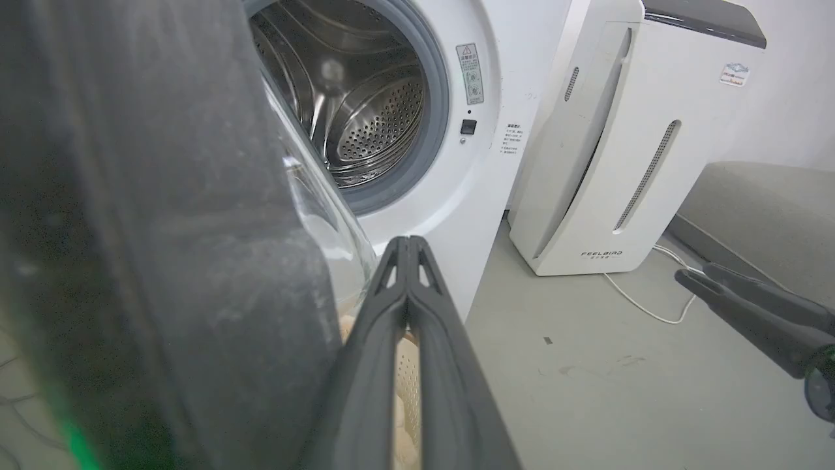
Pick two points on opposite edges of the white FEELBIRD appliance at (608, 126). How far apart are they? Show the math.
Actual size ≈ 41.5 cm
Edges: (555, 103), (703, 168)
Size in pixels = sqrt((703 - 555)^2 + (168 - 103)^2) = 162 px
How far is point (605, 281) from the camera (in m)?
0.989
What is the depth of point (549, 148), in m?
0.875
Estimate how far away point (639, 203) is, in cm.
82.2
